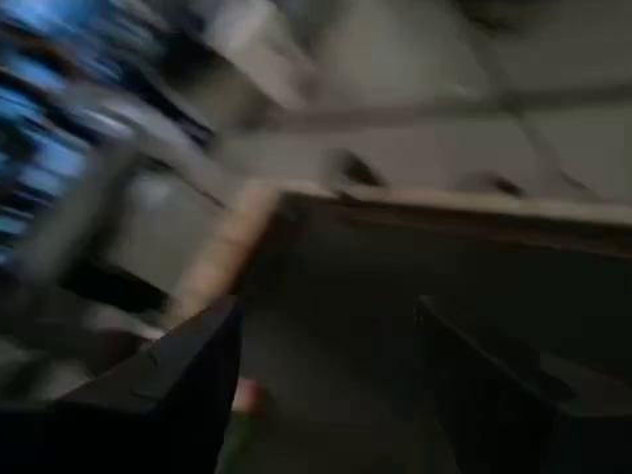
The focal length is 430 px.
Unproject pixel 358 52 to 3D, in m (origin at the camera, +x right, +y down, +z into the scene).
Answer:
(0.266, -1.167, 2.716)

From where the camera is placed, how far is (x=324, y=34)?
320.3 cm

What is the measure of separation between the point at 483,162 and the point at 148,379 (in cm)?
167.9

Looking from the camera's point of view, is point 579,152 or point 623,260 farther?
point 579,152

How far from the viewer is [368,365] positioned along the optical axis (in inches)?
19.43

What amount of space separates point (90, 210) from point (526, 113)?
4.909 ft

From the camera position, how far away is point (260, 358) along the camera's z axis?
600 millimetres

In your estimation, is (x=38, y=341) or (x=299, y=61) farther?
(x=299, y=61)

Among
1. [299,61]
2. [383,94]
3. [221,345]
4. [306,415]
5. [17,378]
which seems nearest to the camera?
[221,345]

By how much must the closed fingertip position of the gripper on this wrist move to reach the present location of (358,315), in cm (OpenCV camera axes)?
(4.9, 7.9, 43.2)

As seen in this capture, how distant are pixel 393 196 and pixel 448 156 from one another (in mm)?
1216

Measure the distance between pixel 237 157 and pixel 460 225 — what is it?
8.516 ft

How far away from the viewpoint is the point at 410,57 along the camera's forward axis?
2314 mm

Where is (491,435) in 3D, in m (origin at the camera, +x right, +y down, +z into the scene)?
(0.030, 0.034, 0.075)

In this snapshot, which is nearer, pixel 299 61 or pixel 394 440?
pixel 394 440

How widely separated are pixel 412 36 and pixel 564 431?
2.672 metres

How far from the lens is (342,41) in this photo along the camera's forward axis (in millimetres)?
2944

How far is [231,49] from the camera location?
264.2 cm

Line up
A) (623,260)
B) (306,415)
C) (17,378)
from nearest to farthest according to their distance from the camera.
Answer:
(623,260)
(306,415)
(17,378)

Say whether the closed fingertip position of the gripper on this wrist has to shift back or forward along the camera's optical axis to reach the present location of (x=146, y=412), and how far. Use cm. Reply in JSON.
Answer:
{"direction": "back", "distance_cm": 5.7}

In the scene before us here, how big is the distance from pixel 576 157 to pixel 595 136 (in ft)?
0.286

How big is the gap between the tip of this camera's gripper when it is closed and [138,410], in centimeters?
6.3

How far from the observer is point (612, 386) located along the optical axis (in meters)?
0.066

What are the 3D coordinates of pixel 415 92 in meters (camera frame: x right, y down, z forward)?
(0.478, -0.699, 2.105)

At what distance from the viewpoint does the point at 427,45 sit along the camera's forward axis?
2.280m

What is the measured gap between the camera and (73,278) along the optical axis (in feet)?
3.110

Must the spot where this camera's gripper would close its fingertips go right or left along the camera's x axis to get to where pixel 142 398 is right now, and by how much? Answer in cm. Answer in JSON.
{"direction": "left", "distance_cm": 2.8}
